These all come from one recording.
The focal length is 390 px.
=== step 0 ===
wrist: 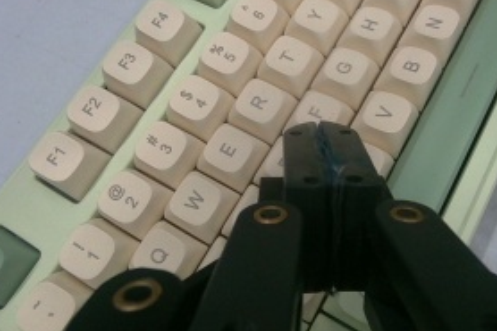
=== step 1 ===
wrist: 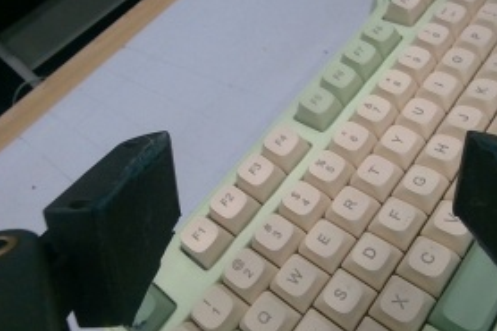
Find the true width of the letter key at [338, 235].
~1.6 cm
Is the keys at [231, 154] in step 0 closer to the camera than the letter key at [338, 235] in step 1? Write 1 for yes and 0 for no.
1
